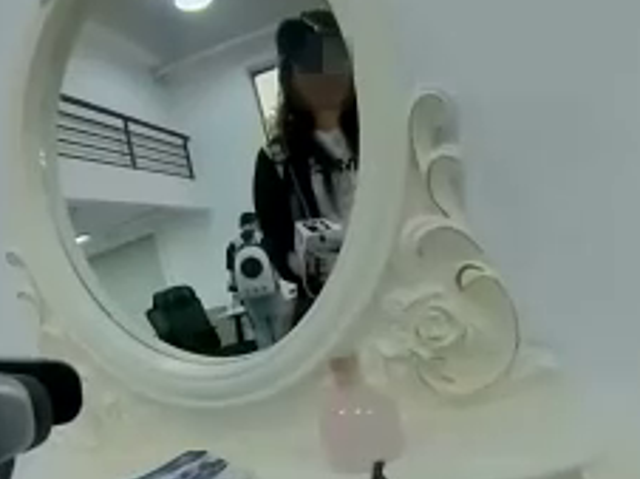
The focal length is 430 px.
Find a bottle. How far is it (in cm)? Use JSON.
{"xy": [361, 420], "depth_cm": 37.1}
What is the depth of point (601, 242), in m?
0.392
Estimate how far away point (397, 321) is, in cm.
43.3
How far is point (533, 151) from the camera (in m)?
0.387
